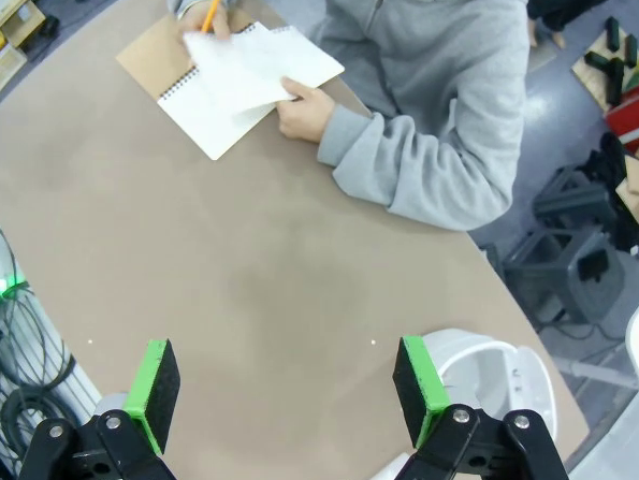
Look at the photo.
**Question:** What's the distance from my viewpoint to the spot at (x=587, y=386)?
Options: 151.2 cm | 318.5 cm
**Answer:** 151.2 cm

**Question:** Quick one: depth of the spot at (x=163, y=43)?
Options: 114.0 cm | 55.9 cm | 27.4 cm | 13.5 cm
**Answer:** 55.9 cm

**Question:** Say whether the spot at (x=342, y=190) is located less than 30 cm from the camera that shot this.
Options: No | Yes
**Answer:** No

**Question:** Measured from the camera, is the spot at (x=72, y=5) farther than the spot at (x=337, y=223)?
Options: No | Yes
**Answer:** Yes

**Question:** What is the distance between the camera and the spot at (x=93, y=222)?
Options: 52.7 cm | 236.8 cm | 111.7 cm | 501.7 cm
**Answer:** 52.7 cm

